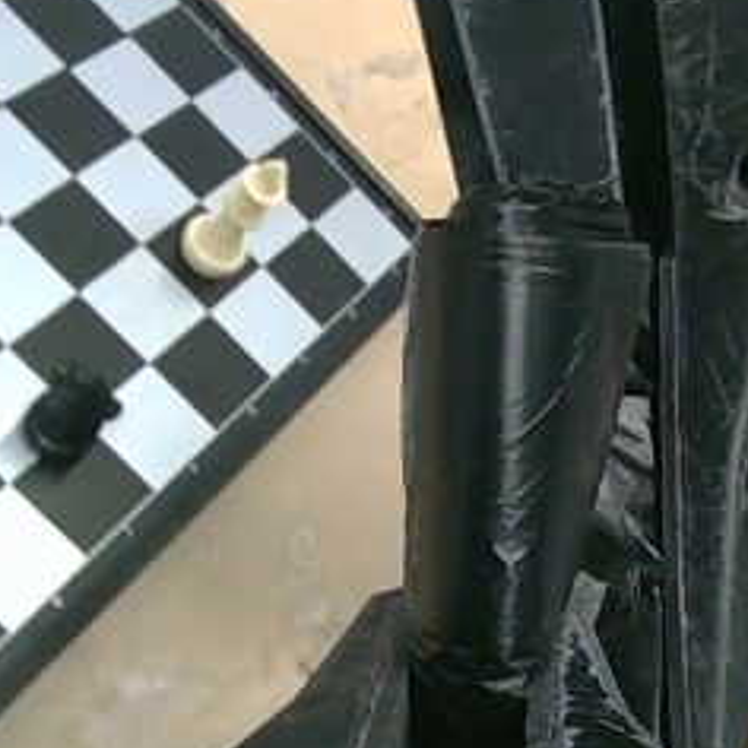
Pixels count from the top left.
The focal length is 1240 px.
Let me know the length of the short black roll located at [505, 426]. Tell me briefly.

About 45 mm, I think.

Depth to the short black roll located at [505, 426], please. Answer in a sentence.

That's 110 mm.

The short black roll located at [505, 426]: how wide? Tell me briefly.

19 mm wide.

